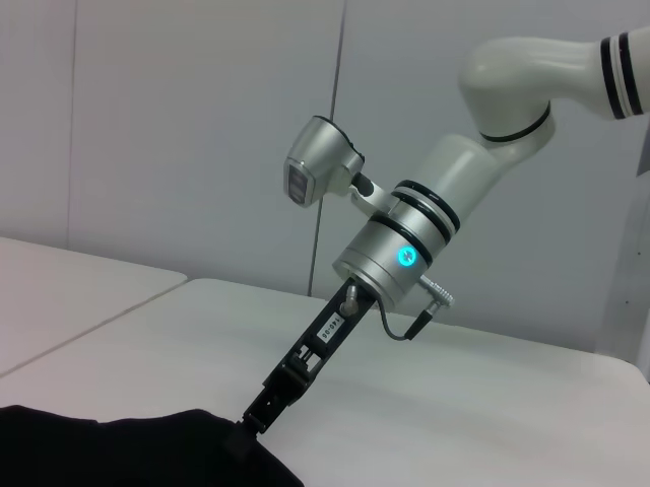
(1) Please determine how far apart pixel (x=629, y=383) and pixel (x=438, y=422) are. Use m. Use a full sentence.
Solution: Taking depth into account, pixel (x=629, y=383) and pixel (x=438, y=422) are 0.273 m apart.
(2) Compute the depth of pixel (x=302, y=417) in camera coordinates. Use m. Use a full sentence.
Solution: Pixel (x=302, y=417) appears at a camera distance of 0.505 m.
(3) Length of the straight line joining pixel (x=139, y=386) and pixel (x=277, y=246) (m)? Use a full sentence.
Solution: The distance from pixel (x=139, y=386) to pixel (x=277, y=246) is 0.352 m.
(4) Is pixel (x=438, y=422) at a shallower depth than pixel (x=629, y=383)? Answer yes or no.
Solution: Yes.
(5) Length of the straight line joining pixel (x=302, y=417) and pixel (x=481, y=334) (m)? Use a full sentence.
Solution: A string stretched from pixel (x=302, y=417) to pixel (x=481, y=334) would measure 0.343 m.
(6) Estimate how far from the lens pixel (x=277, y=246) is. Use m. Use a full sentence.
Solution: Relative to the camera, pixel (x=277, y=246) sits at a depth of 0.843 m.
(7) Would pixel (x=481, y=334) be farther from the viewpoint than pixel (x=139, y=386)? Answer yes or no.
Solution: Yes.
(8) Tell me the distance from the camera to pixel (x=264, y=16). Use m. Use a full sentence.
Solution: The camera is separated from pixel (x=264, y=16) by 0.785 m.
